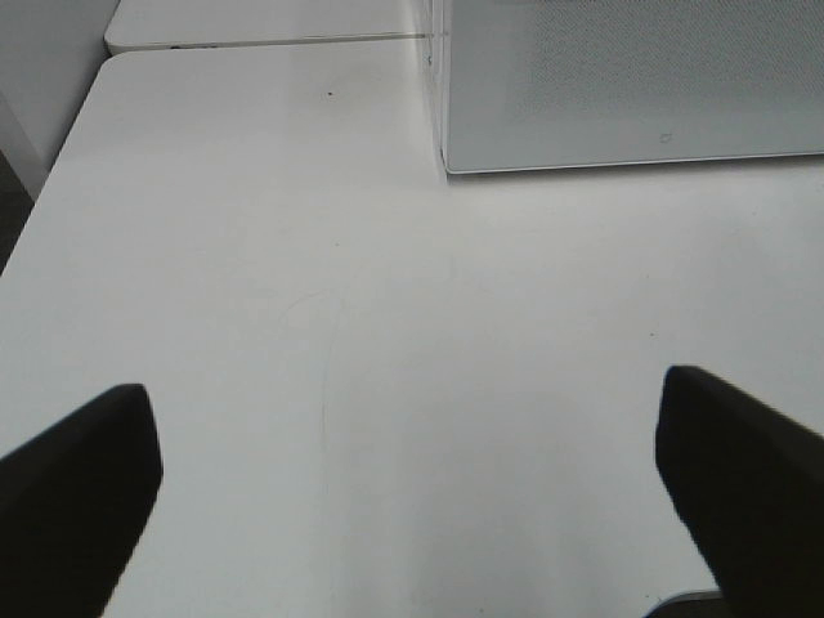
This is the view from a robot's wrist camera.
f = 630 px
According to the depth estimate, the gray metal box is 466 mm from the camera.
